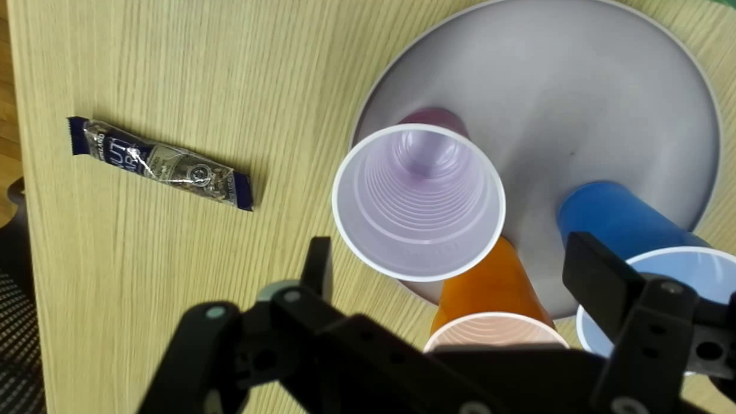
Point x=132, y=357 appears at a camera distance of 507 mm.
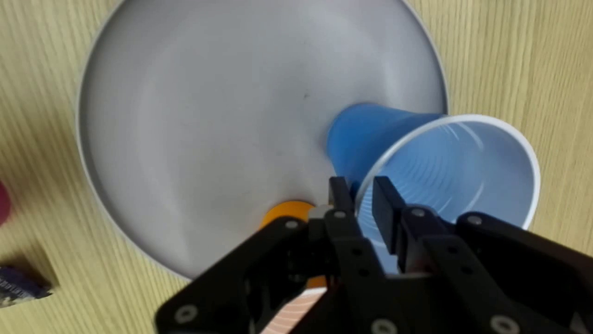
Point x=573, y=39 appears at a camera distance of 264 mm.
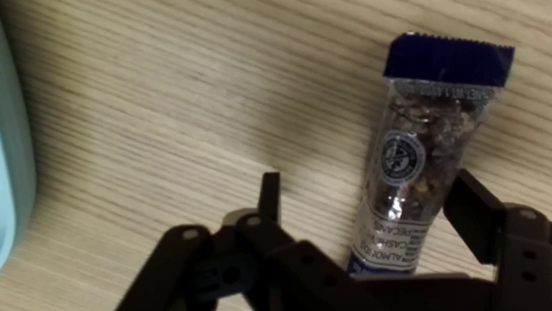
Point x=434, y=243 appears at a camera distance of 175 mm.
